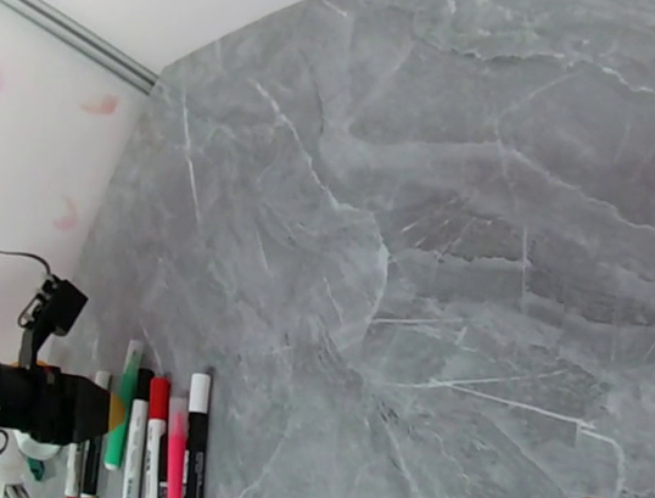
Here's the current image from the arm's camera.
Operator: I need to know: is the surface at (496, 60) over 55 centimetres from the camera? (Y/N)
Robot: N
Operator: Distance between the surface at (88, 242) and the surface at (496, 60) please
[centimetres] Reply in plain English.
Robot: The 3D distance between the surface at (88, 242) and the surface at (496, 60) comes to 61.2 centimetres.
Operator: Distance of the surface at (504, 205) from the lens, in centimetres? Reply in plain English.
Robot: The estimated depth of the surface at (504, 205) from the camera is 29.3 centimetres.
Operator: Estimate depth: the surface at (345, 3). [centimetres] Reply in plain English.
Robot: From the viewpoint of this photo, the surface at (345, 3) is 50.5 centimetres away.
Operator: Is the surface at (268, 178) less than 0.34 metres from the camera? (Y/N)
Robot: N
